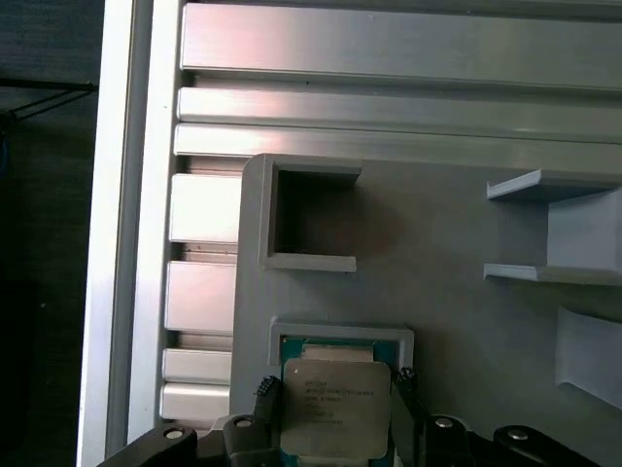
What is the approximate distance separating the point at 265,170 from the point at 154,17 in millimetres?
108

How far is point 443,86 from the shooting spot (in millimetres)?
176

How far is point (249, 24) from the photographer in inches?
6.96

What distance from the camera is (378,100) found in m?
0.176

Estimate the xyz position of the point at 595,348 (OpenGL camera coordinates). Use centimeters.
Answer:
(11.0, -4.2, -14.7)

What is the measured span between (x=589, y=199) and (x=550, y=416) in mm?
95

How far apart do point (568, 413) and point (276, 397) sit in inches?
5.07

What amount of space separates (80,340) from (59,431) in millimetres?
245

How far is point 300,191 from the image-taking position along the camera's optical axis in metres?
0.167

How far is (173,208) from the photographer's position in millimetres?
176

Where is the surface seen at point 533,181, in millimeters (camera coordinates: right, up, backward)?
(78, 20, -133)

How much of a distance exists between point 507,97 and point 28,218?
1.203m

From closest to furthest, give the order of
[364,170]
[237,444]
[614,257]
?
[237,444], [614,257], [364,170]

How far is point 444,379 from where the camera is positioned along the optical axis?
166 millimetres

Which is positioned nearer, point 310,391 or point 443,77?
point 310,391

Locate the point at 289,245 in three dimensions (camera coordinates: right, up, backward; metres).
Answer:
(-0.009, -0.003, -0.168)

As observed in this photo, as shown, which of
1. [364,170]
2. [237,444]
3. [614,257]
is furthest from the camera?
[364,170]

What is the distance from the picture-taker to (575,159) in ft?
0.569

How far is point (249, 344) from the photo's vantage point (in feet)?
0.546

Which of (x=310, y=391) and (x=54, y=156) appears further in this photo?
(x=54, y=156)

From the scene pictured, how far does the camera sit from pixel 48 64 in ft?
3.458

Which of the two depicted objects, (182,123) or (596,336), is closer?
(596,336)
